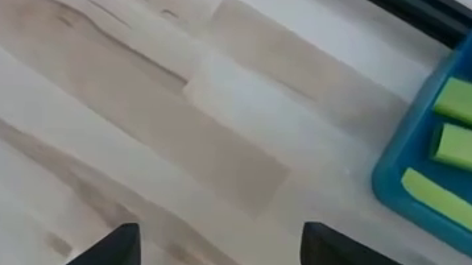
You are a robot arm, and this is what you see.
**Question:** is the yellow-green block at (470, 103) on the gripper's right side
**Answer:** Yes

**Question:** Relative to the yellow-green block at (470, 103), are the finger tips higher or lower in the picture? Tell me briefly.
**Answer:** In the picture, the finger tips appear lower than the yellow-green block at (470, 103).

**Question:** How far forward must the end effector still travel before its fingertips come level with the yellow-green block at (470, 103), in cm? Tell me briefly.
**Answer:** 19.0 centimeters or so.

